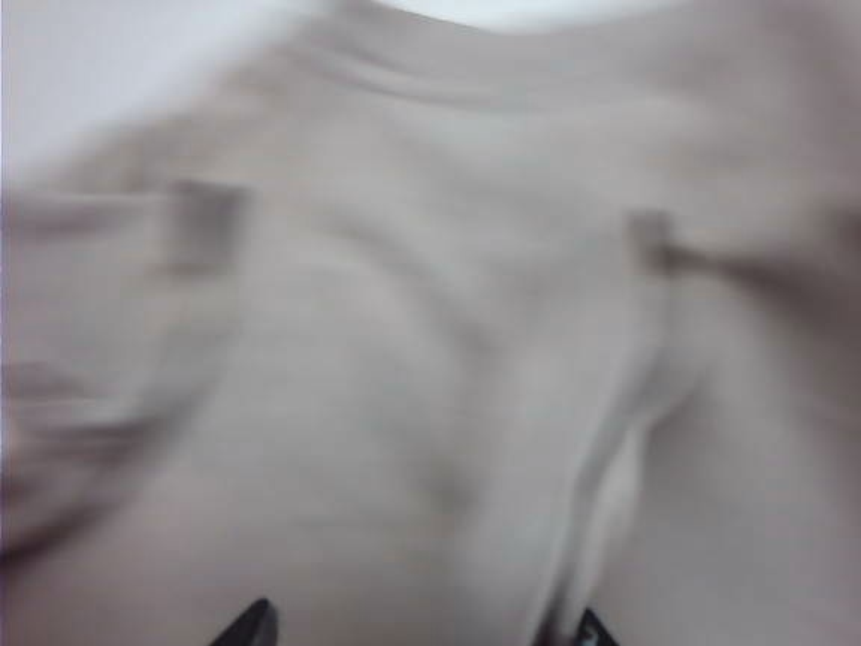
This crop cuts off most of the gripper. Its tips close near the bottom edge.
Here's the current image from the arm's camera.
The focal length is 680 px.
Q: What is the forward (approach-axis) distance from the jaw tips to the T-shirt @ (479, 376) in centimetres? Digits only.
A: 10.6
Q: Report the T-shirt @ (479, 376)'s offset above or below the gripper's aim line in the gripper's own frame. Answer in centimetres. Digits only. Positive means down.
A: 2.8
